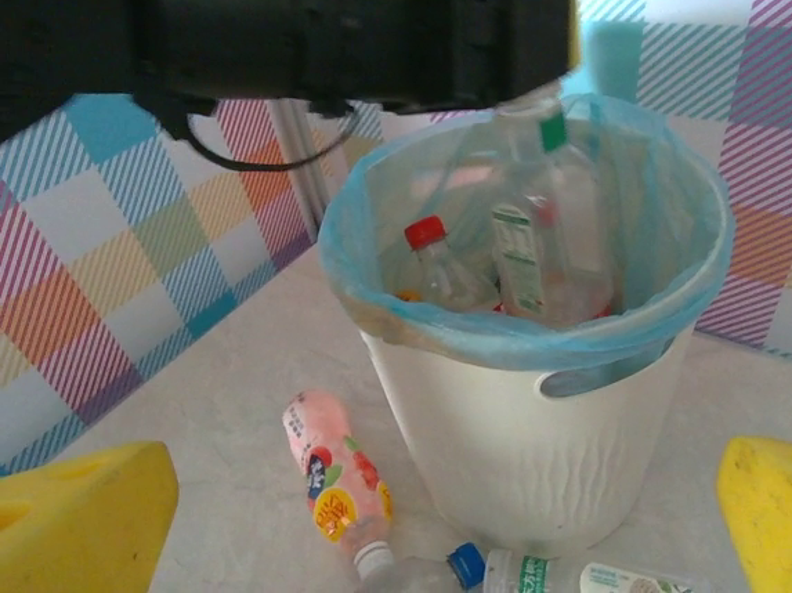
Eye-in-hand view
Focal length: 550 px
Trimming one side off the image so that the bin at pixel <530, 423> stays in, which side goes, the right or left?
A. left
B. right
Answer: A.
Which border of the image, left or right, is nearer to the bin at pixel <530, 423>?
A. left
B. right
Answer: B.
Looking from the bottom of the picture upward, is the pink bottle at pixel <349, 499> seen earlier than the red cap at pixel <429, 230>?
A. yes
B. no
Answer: A.
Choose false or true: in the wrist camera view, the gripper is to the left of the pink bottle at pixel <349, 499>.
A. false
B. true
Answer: A.
